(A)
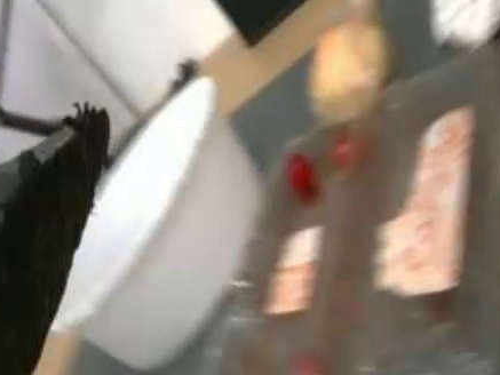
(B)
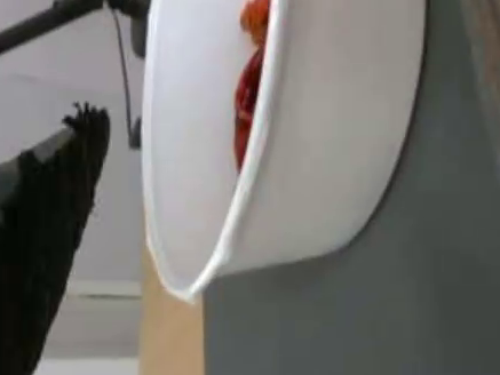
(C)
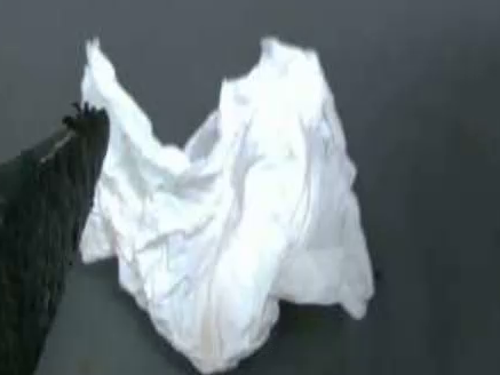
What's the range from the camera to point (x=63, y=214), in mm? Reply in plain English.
In camera coordinates, point (x=63, y=214) has a depth of 106 millimeters.
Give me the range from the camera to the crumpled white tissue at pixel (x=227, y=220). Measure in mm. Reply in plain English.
Looking through the camera, the crumpled white tissue at pixel (x=227, y=220) is about 151 millimeters away.
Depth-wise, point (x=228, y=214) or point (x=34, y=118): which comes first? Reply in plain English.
Checking point (x=228, y=214) against point (x=34, y=118), the one with less depth is point (x=228, y=214).
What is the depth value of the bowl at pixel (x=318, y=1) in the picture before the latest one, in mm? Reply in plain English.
The distance between the camera and the bowl at pixel (x=318, y=1) in the picture before the latest one comes out to 223 millimeters.
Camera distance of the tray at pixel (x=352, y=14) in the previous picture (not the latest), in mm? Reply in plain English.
The photo places the tray at pixel (x=352, y=14) in the previous picture (not the latest) at a depth of 235 millimeters.
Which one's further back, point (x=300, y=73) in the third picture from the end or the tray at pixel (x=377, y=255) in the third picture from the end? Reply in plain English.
From the camera's viewpoint, the farther of point (x=300, y=73) in the third picture from the end and the tray at pixel (x=377, y=255) in the third picture from the end is point (x=300, y=73) in the third picture from the end.
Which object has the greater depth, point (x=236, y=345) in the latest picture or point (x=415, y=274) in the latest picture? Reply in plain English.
Between point (x=415, y=274) in the latest picture and point (x=236, y=345) in the latest picture, the one that lies farther from the camera is point (x=415, y=274) in the latest picture.
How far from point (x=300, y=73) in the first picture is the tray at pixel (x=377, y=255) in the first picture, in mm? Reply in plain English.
A straight line from the tray at pixel (x=377, y=255) in the first picture to point (x=300, y=73) in the first picture would be 326 millimeters long.
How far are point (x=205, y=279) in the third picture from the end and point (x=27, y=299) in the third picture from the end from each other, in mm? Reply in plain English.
The 3D distance between point (x=205, y=279) in the third picture from the end and point (x=27, y=299) in the third picture from the end comes to 405 millimeters.
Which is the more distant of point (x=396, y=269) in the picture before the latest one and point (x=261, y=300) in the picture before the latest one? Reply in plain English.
Checking point (x=396, y=269) in the picture before the latest one against point (x=261, y=300) in the picture before the latest one, the farther from the camera turns out to be point (x=261, y=300) in the picture before the latest one.
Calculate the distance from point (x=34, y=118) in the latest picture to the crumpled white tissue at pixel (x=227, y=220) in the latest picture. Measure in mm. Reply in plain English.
The Euclidean distance from point (x=34, y=118) in the latest picture to the crumpled white tissue at pixel (x=227, y=220) in the latest picture measures 93 millimeters.
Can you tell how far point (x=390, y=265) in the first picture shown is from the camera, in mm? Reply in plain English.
From the lens, point (x=390, y=265) in the first picture shown is about 352 millimeters away.
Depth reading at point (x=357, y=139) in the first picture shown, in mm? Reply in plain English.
The range from the camera to point (x=357, y=139) in the first picture shown is 457 millimeters.
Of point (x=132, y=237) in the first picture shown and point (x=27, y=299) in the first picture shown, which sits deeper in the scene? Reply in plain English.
Comparing point (x=132, y=237) in the first picture shown with point (x=27, y=299) in the first picture shown, the object at greater depth is point (x=132, y=237) in the first picture shown.
